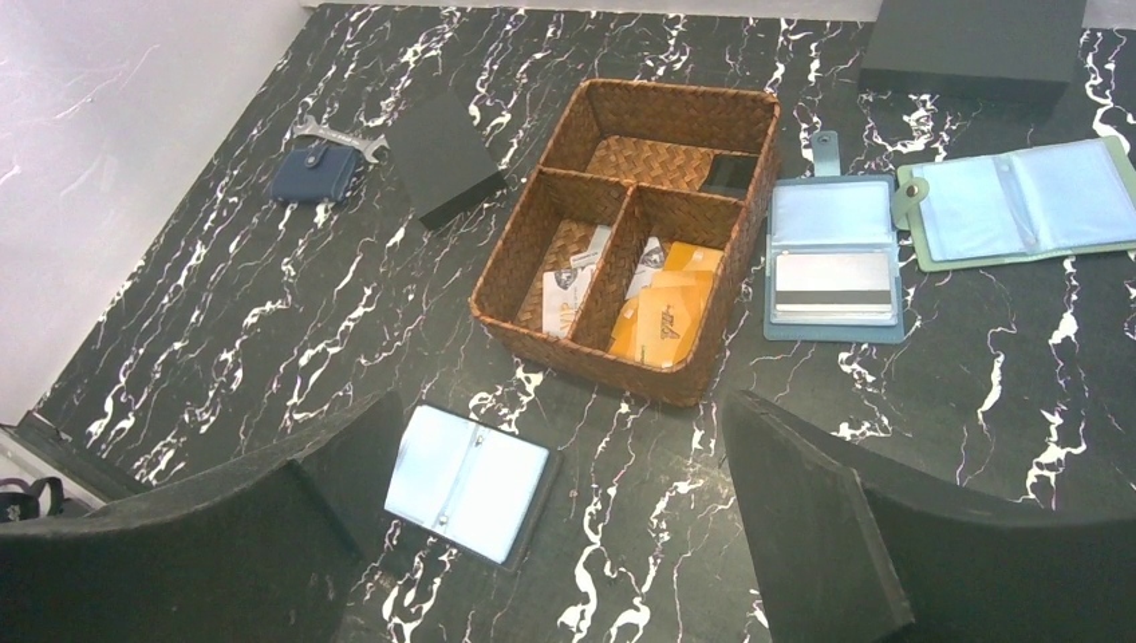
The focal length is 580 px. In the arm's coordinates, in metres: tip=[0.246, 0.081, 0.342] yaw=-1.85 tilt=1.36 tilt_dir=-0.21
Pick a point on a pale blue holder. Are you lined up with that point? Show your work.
Pale blue holder: pixel (829, 208)
Where the gripper would land if it went straight down: (692, 549)
Offset right in the image ≈ 0.148 m
Offset up in the image ≈ 0.270 m
Image right, in the arm's axes = (cos(yaw), sin(yaw)) = (cos(-1.85), sin(-1.85)) = (-0.276, -0.961)
Image up, in the arm's axes = (-sin(yaw), cos(yaw)) = (0.961, -0.276)
Move = offset right × image right + offset up × image up = 0.148 × (-0.276, -0.961) + 0.270 × (0.961, -0.276) = (0.219, -0.217) m
Goal = tip + move = (0.246, 0.081) + (0.219, -0.217) = (0.465, -0.136) m
Length of the move = √(0.219² + (-0.217)²) = 0.308 m
Lined up (within 0.02 m)? 0.308 ≥ 0.02, so no
